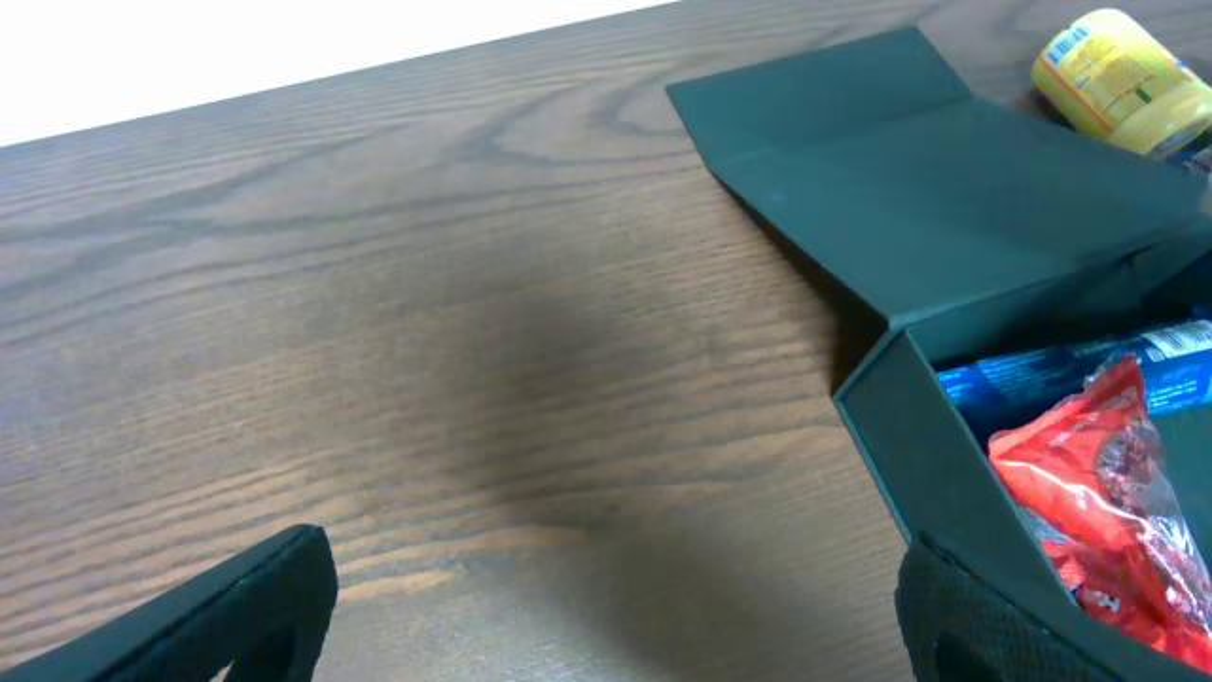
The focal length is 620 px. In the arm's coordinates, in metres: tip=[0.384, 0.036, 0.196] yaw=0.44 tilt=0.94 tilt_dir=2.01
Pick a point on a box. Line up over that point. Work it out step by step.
Box: pixel (1012, 237)
Going straight down, the gripper lands at: (606, 626)
Offset right in the image ≈ 0.189 m
Offset up in the image ≈ 0.162 m
Image right, in the arm's axes = (cos(yaw), sin(yaw)) = (cos(0.44), sin(0.44)) = (0.905, 0.426)
Image up, in the arm's axes = (-sin(yaw), cos(yaw)) = (-0.426, 0.905)
Move = offset right × image right + offset up × image up = 0.189 × (0.905, 0.426) + 0.162 × (-0.426, 0.905) = (0.102, 0.227) m
New position = tip + move = (0.384, 0.036) + (0.102, 0.227) = (0.486, 0.263) m
Length of the move = √(0.102² + 0.227²) = 0.249 m
Lined up already (within 0.02 m)? 0.249 ≥ 0.02, so no
